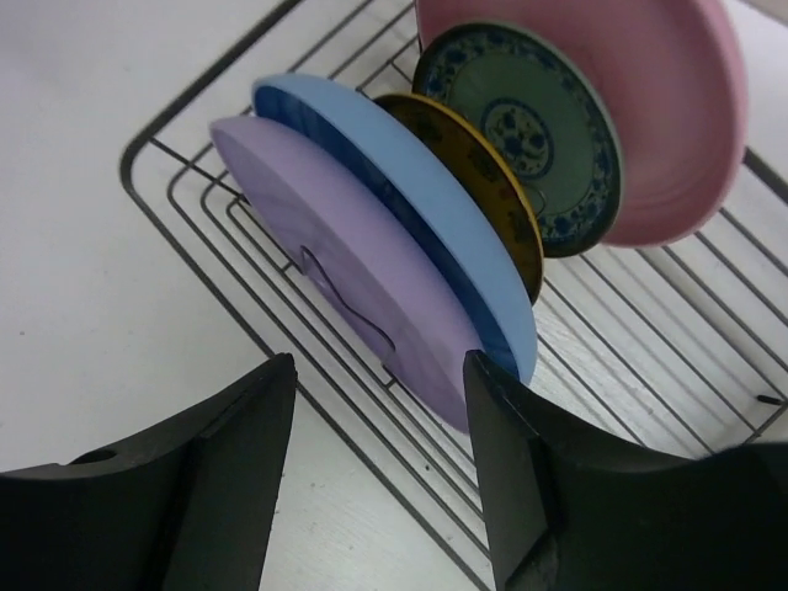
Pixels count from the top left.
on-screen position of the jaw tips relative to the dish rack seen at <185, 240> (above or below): Below.
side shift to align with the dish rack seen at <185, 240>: Left: 15.3 cm.
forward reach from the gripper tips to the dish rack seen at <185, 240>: 18.9 cm.
